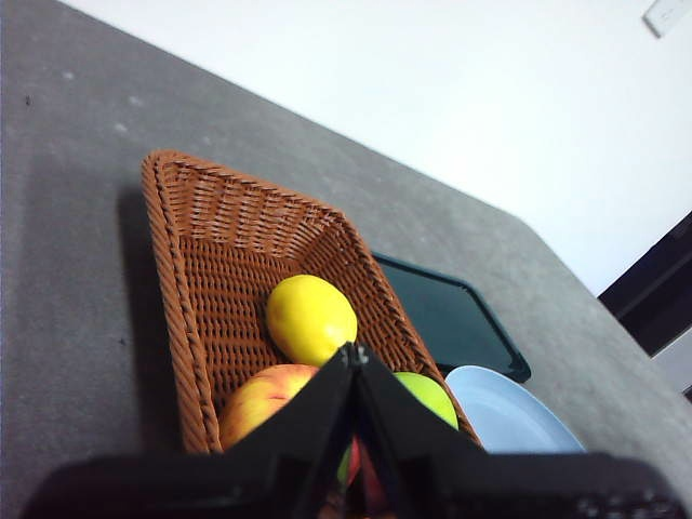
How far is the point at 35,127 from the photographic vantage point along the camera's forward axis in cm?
39.9

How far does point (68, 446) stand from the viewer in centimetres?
23.6

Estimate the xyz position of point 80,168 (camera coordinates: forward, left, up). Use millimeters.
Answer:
(393, 218, 73)

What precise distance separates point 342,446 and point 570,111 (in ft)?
3.657

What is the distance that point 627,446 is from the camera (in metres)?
0.609

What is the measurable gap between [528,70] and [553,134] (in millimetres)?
190

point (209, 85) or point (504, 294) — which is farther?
point (504, 294)

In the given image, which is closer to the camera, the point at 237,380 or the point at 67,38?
the point at 237,380

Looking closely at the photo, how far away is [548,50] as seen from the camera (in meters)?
0.933

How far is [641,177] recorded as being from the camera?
1.283 m

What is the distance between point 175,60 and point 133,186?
355 millimetres

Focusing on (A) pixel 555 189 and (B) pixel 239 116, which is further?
(A) pixel 555 189

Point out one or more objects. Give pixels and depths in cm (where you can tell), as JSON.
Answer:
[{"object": "brown wicker basket", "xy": [207, 249], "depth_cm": 39.4}, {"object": "red apple", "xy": [265, 399], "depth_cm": 22.8}, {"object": "yellow lemon", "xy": [310, 318], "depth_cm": 32.5}, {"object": "green fruit", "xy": [424, 395]}]

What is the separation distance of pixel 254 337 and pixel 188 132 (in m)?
0.303

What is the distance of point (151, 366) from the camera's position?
0.297 metres

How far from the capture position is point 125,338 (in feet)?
0.983

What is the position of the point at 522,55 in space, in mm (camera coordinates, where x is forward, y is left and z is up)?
(923, -315, 383)

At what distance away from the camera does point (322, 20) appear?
749mm
